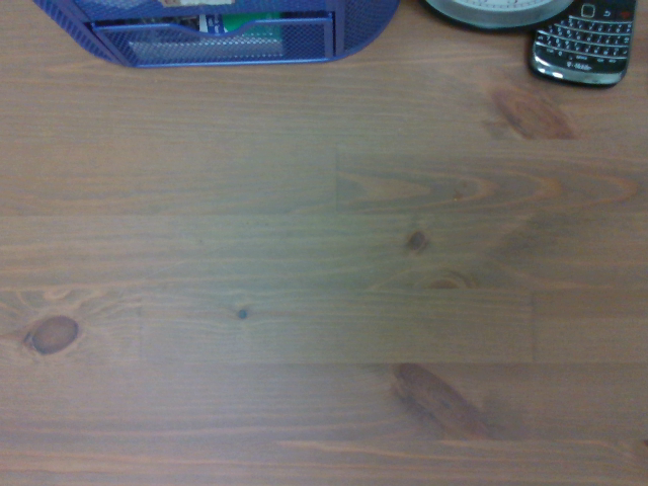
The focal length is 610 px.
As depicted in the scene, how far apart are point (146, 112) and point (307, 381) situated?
0.206 meters

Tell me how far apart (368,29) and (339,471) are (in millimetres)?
278

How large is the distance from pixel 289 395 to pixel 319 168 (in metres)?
0.148

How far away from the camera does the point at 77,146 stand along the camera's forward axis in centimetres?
40.9

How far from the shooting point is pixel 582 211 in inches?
15.62

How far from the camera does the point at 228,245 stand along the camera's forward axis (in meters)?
0.401

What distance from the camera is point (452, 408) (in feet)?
1.270

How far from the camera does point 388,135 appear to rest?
0.404m

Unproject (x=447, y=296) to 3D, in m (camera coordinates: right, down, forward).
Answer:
(0.078, 0.038, 0.394)

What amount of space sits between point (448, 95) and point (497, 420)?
0.690 ft

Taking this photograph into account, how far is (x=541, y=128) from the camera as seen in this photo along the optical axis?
40.2 cm

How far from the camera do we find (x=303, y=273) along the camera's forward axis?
0.398m

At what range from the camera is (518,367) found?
1.275 ft

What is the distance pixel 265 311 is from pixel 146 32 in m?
0.187

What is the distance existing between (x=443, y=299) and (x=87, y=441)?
24.3cm

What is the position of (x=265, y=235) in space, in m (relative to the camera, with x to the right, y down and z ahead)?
(-0.039, -0.001, 0.401)

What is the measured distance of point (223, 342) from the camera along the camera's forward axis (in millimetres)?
395

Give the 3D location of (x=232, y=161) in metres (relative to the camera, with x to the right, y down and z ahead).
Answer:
(-0.061, -0.050, 0.406)
